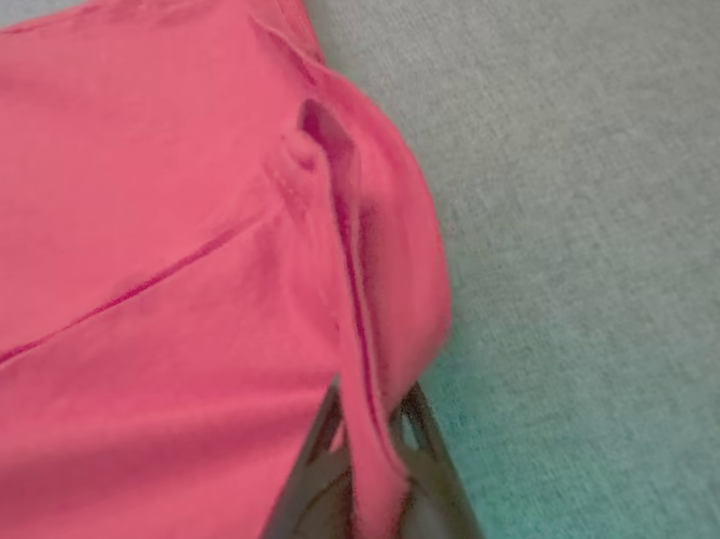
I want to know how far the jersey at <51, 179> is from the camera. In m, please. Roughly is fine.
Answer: Roughly 0.18 meters
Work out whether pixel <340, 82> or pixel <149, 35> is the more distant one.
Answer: Pixel <149, 35>
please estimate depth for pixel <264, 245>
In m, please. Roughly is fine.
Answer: Roughly 0.14 meters
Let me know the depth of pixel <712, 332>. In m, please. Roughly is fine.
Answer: Roughly 0.12 meters
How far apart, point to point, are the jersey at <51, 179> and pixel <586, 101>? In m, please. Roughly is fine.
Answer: Roughly 0.17 meters
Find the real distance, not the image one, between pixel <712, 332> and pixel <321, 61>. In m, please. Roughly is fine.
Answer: Roughly 0.14 meters
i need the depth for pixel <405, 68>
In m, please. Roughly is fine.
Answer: Roughly 0.19 meters
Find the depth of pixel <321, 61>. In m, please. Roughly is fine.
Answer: Roughly 0.19 meters
